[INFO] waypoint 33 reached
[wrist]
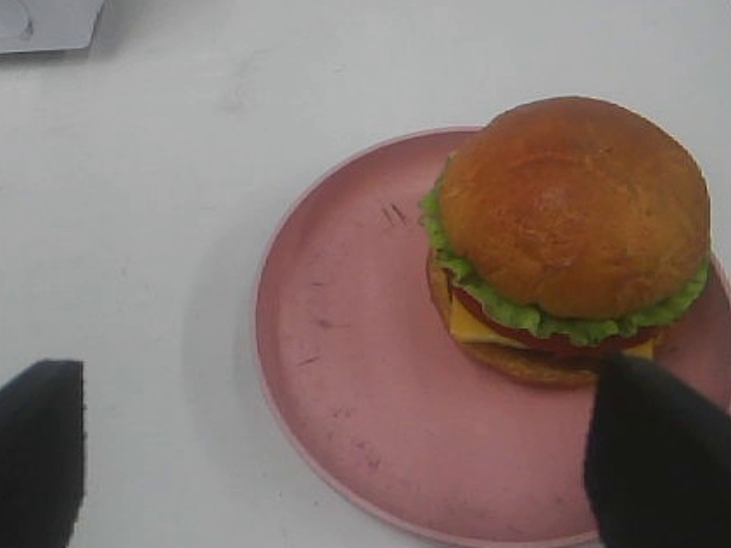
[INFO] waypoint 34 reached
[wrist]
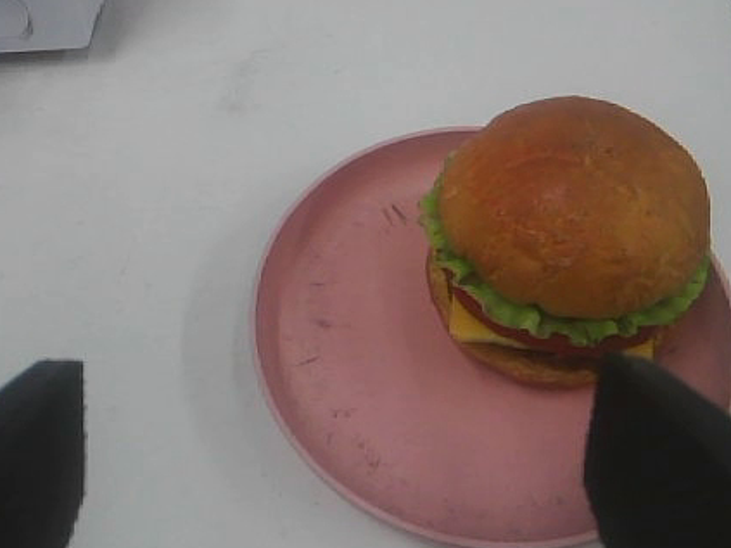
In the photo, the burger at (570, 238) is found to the right of the gripper.
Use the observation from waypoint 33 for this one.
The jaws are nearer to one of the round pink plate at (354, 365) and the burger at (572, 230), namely the burger.
